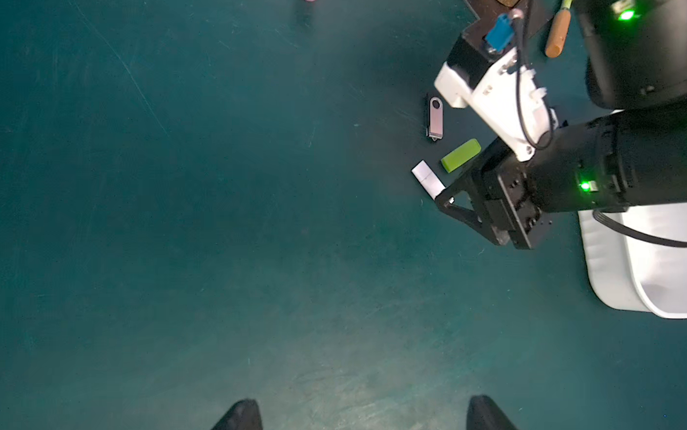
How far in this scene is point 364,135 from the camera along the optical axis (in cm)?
34.3

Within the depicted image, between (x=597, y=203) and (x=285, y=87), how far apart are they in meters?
0.279

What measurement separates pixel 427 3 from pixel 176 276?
1.314 feet

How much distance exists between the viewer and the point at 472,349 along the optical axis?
332 mm

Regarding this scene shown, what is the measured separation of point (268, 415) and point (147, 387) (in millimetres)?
92

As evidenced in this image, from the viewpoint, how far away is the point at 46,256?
260mm

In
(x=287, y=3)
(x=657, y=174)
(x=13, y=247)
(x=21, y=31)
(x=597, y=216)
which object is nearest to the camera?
(x=657, y=174)

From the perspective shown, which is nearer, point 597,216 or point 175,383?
point 597,216

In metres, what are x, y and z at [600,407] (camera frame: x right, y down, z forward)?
(0.295, 0.205, 0.358)

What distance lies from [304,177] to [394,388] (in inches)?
7.96

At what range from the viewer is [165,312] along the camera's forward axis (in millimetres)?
272

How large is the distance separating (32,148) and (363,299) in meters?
0.288

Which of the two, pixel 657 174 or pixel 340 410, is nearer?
pixel 657 174

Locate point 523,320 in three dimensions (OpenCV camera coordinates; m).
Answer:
(0.200, 0.109, 0.353)

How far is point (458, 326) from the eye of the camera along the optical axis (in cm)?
33.2

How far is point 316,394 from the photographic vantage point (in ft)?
0.946

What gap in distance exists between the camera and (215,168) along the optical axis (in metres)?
0.300

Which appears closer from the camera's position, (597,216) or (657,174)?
(657,174)

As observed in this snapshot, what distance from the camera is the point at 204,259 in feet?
0.936

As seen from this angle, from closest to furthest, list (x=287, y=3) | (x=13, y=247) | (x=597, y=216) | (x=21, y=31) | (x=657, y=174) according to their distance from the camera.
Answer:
(x=657, y=174)
(x=597, y=216)
(x=13, y=247)
(x=21, y=31)
(x=287, y=3)

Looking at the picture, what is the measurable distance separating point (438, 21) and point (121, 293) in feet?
1.393

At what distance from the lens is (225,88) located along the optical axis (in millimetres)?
314

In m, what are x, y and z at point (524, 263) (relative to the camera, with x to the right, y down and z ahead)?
(0.210, 0.053, 0.366)
